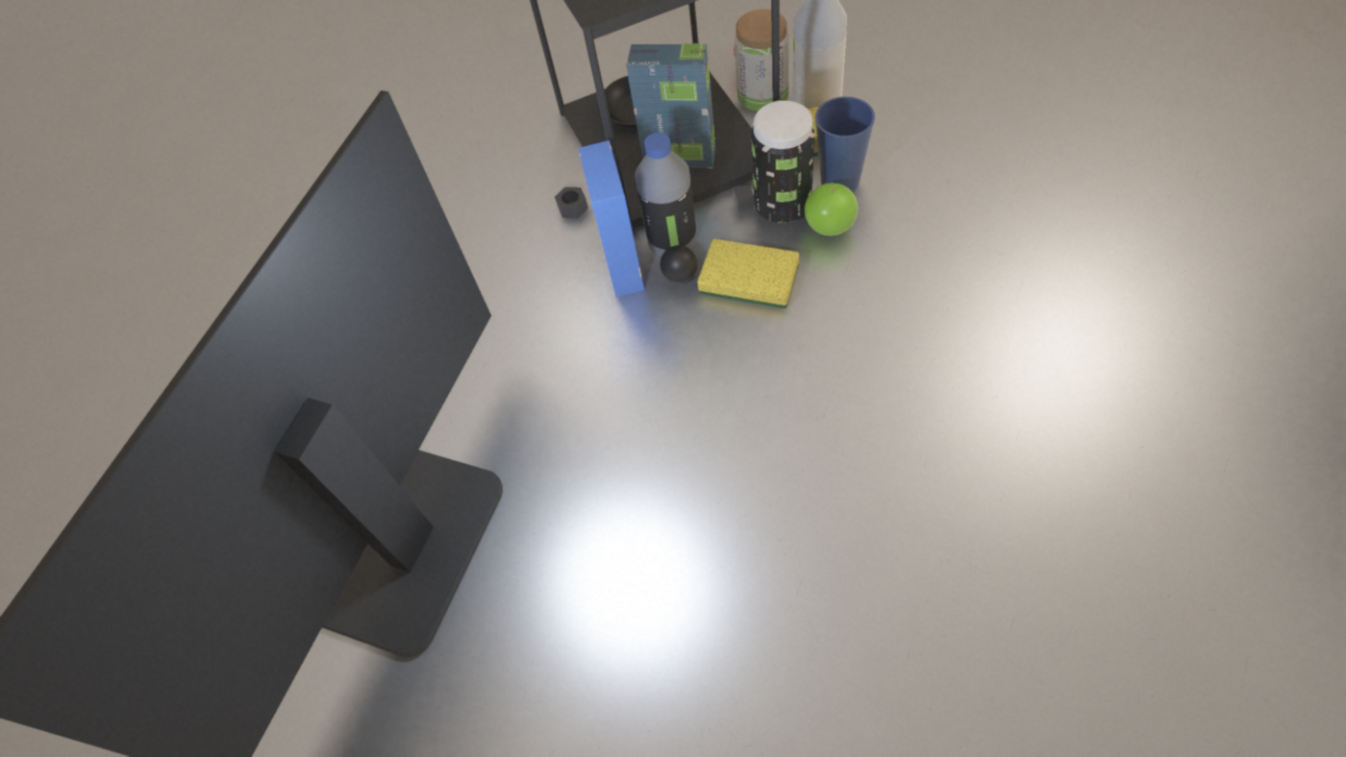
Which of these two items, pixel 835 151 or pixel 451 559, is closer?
pixel 451 559

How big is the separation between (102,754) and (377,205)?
2.071ft

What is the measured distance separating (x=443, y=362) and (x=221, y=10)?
3.315 feet

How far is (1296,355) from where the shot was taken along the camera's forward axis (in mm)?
1030

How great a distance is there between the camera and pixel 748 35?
1227 mm

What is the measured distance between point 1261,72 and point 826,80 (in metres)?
0.606

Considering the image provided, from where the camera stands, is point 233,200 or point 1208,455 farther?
point 233,200

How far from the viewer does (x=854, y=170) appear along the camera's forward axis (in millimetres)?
1182

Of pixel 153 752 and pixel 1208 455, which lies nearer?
pixel 153 752

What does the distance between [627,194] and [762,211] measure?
18.7cm

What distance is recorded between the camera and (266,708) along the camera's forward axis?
847mm

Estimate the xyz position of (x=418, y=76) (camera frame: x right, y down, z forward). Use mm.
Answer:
(-401, -476, 1445)

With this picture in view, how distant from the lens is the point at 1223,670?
2.837ft

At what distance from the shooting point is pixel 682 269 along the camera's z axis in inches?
44.80

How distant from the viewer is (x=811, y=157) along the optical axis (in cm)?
113.3

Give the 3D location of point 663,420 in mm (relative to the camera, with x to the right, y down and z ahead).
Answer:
(-11, 49, 1070)

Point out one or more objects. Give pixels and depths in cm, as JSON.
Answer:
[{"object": "jar", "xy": [760, 59], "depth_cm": 124.0}, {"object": "monitor", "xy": [271, 483], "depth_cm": 77.8}]

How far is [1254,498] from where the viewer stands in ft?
3.114
